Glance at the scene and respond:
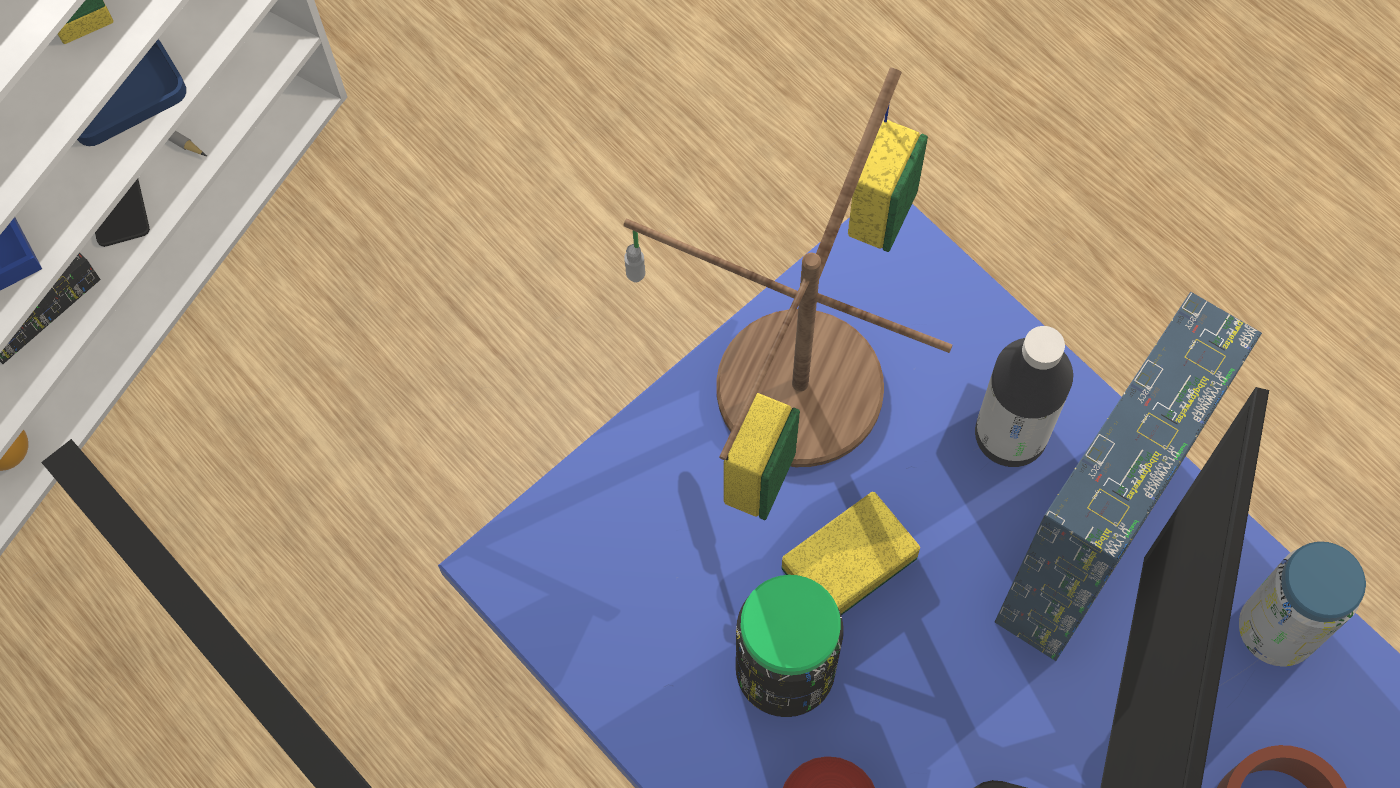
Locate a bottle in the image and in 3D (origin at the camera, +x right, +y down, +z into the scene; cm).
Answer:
(1024, 398), at (24.7, 0.3, 150.8)

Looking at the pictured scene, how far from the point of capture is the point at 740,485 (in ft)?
4.735

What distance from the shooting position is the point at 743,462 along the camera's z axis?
4.636ft

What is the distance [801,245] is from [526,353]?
1.336 feet

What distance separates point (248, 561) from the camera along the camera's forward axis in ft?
8.414

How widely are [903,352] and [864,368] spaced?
0.042 metres

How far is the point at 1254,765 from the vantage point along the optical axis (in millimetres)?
1489

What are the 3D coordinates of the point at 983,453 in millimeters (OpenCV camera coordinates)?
(235, 49, 1637)

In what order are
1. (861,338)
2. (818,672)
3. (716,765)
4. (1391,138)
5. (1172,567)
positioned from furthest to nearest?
1. (1391,138)
2. (861,338)
3. (716,765)
4. (818,672)
5. (1172,567)

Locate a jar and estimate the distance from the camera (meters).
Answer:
(788, 645), 1.433 meters

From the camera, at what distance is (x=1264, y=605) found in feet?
4.919

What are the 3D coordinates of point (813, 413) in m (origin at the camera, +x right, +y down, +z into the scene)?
(0.094, 0.016, 1.637)

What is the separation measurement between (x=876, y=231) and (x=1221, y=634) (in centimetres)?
55.1

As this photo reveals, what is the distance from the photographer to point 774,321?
1.669 metres

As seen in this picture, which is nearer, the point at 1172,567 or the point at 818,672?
the point at 1172,567

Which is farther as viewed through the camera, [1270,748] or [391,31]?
[391,31]

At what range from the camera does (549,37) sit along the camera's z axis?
112.49 inches

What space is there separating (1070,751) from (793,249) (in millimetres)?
1285

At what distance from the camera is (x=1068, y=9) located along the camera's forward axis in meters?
2.865
